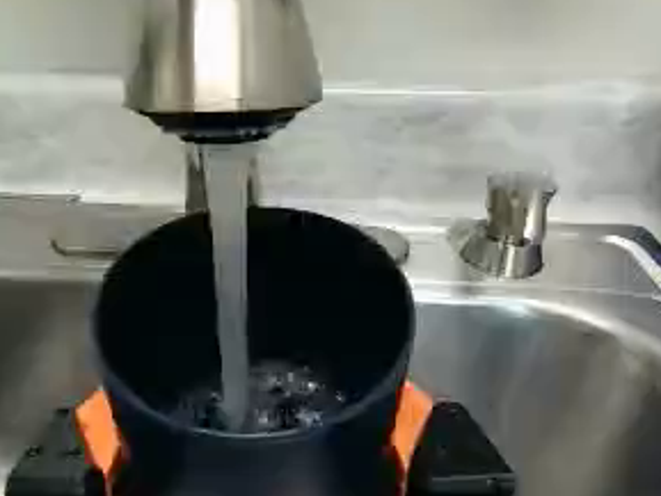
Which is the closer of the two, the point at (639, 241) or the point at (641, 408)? The point at (641, 408)
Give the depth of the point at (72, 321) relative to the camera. About 368 millimetres
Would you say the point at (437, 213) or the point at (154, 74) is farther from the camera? The point at (437, 213)
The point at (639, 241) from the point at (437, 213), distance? About 142 millimetres
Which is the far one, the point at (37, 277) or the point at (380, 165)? The point at (380, 165)
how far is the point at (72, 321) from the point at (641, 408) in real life About 364 millimetres
